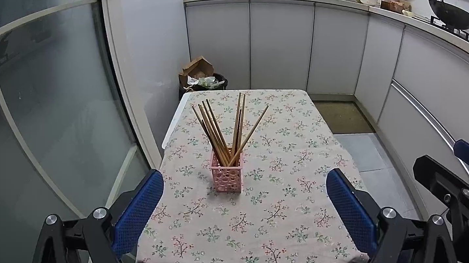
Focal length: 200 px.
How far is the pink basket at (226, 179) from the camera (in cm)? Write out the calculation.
Physical size ≈ 7.3 cm
Opposite edges: (211, 170), (241, 171)
Size in the image = sqrt((241 - 211)^2 + (171 - 170)^2) = 30 px
Distance from the camera = focal length * physical size / size in the image = 200 * 7.3 / 30 = 48.7 cm
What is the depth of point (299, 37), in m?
1.187
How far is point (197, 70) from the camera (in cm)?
118.7
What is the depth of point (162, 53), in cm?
86.0
